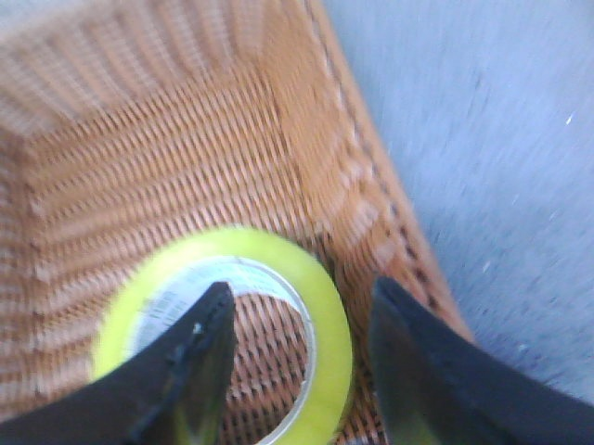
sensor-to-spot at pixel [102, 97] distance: 31.4 centimeters.
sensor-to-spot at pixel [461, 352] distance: 7.7 centimeters.
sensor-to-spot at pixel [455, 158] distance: 28.5 centimeters.
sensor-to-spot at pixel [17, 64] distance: 28.8 centimeters.
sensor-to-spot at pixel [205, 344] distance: 9.2 centimeters.
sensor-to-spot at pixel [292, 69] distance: 28.1 centimeters.
